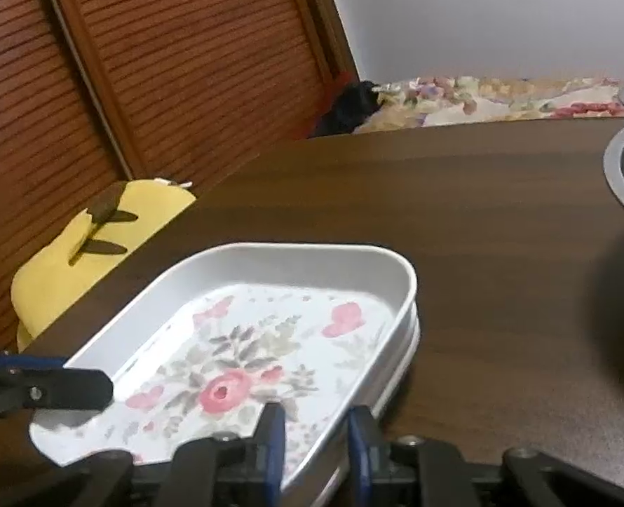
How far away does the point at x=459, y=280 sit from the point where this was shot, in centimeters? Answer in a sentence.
Along the camera's viewing axis, the point at x=459, y=280 is 26.2 cm out.
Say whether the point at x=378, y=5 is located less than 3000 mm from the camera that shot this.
yes
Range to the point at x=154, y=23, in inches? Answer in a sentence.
From where the picture was taken, the point at x=154, y=23 is about 38.6 in away.
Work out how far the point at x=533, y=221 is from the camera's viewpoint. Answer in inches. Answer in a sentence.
The point at x=533, y=221 has a depth from the camera of 11.3 in.
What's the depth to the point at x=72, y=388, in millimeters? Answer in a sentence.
From where the picture was taken, the point at x=72, y=388 is about 200 mm away.
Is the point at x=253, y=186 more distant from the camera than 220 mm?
yes
